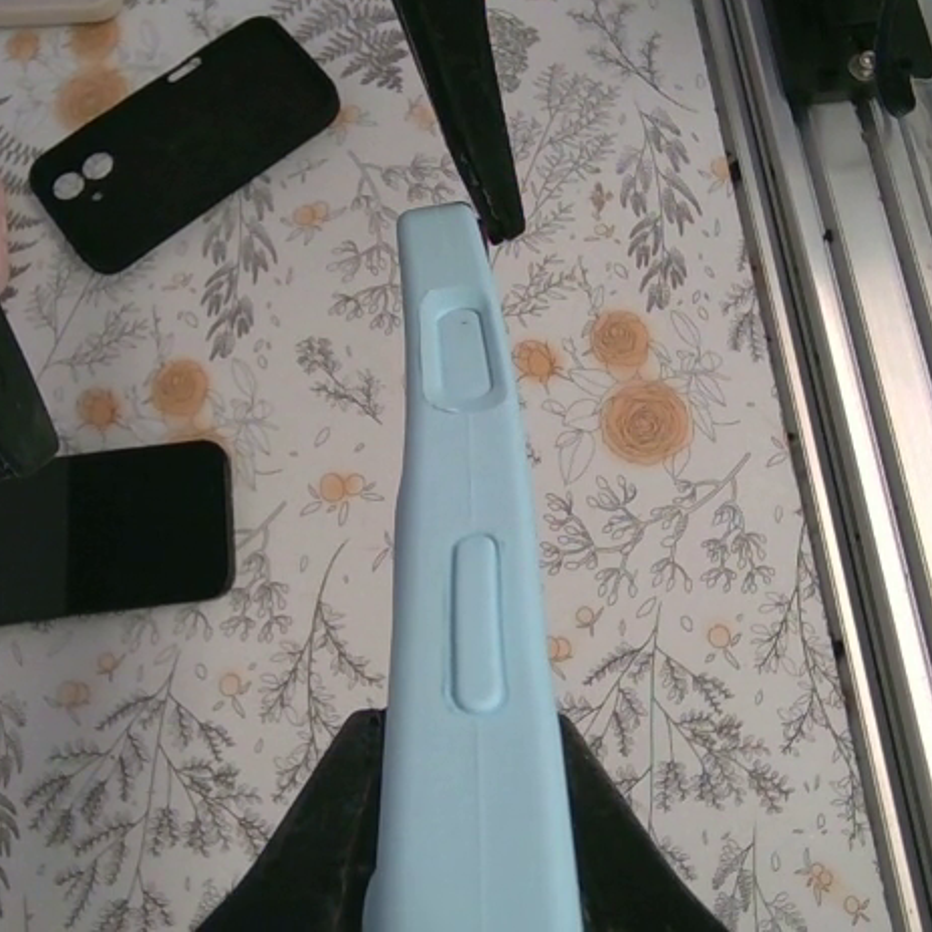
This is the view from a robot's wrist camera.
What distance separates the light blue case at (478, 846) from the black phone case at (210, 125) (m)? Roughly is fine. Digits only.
0.44
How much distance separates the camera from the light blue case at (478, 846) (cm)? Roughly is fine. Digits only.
6
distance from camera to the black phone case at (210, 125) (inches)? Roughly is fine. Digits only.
17
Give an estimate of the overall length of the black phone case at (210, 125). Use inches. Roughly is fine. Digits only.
6
